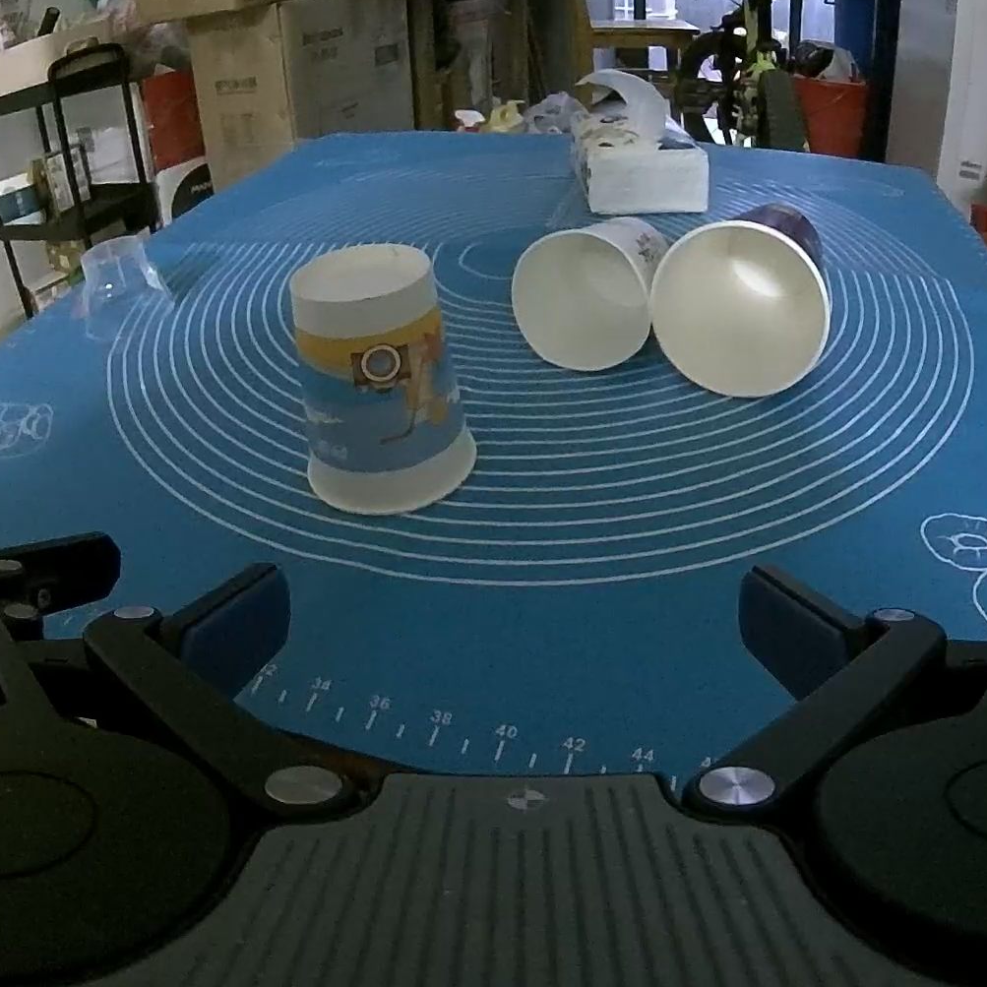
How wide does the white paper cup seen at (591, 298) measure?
6.6 centimeters

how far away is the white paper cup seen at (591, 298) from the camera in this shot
34.0 centimeters

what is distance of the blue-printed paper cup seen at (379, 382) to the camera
25.3 centimeters

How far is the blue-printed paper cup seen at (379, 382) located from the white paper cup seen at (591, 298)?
12.6 centimeters

